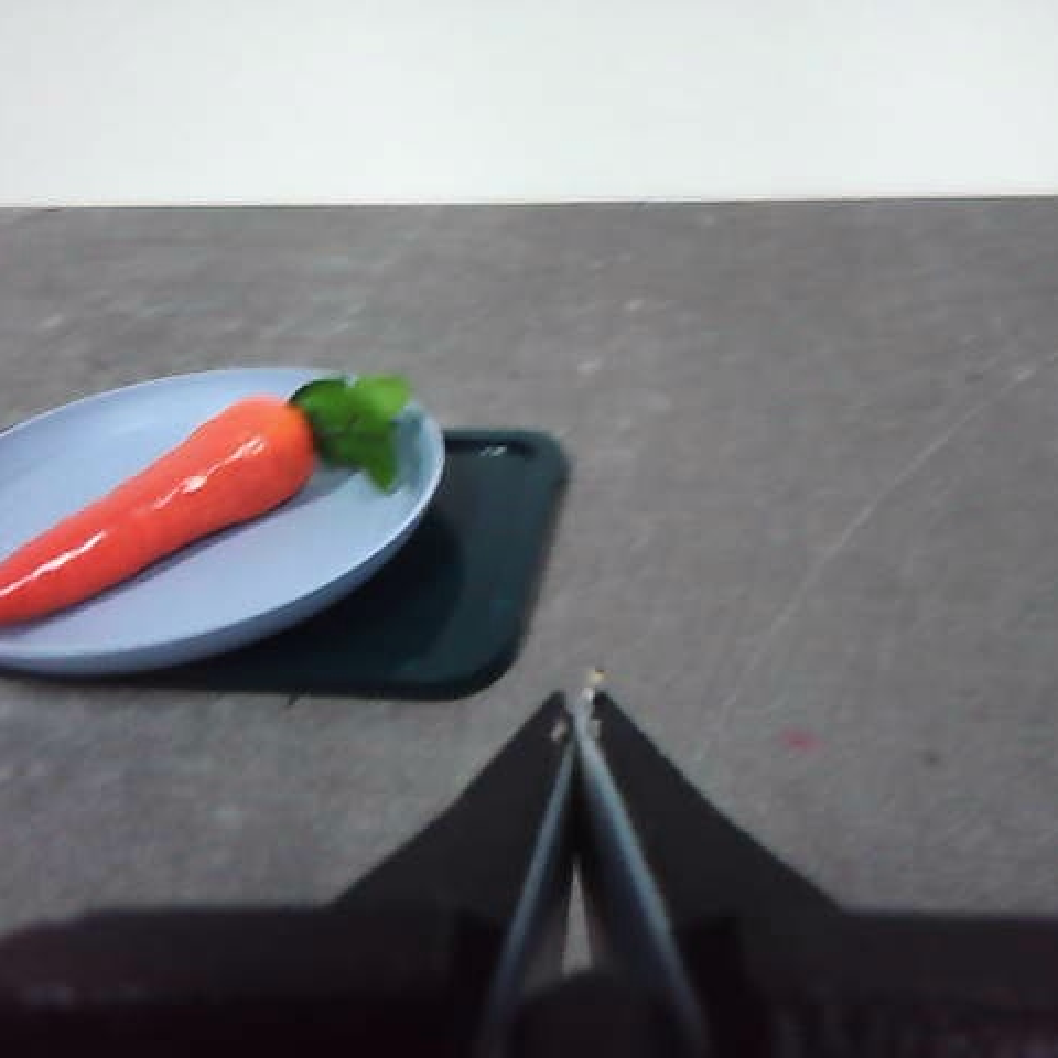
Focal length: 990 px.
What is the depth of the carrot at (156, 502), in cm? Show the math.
Real size ≈ 14.6 cm
Edges: (2, 561), (398, 412)
Apparent size = √((398 - 2)² + (561 - 412)²) = 423 px
Distance = focal length · real size / apparent size = 990 · 14.6 / 423 = 34.2 cm
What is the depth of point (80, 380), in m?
0.522
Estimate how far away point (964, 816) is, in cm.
27.0
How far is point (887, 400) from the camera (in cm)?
46.4
